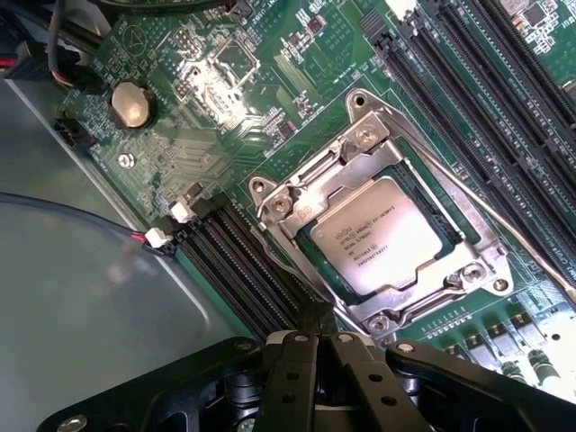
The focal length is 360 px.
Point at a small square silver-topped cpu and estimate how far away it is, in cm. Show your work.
Position in the image: (374, 238)
Edges: (347, 200), (409, 283)
Apparent size = sqrt((409 - 347)^2 + (283 - 200)^2) = 104 px
Real size ≈ 4.4 cm
Distance from the camera = focal length * real size / apparent size = 360 * 4.4 / 104 = 15.2 cm
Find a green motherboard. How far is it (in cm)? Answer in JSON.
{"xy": [286, 62], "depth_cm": 14.4}
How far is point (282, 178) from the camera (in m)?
0.16
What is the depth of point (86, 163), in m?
0.18
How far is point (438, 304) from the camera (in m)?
0.15
